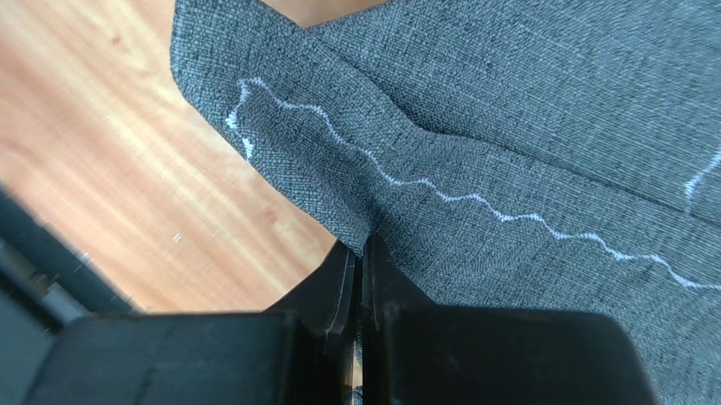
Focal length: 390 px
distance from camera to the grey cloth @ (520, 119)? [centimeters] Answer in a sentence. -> Relative to the camera, the grey cloth @ (520, 119) sits at a depth of 14 cm.
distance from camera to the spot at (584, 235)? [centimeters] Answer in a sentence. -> Relative to the camera, the spot at (584, 235) sits at a depth of 14 cm.
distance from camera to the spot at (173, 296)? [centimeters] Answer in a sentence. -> Relative to the camera, the spot at (173, 296) sits at a depth of 17 cm.
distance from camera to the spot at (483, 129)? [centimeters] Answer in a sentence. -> Relative to the camera, the spot at (483, 129) sits at a depth of 14 cm.
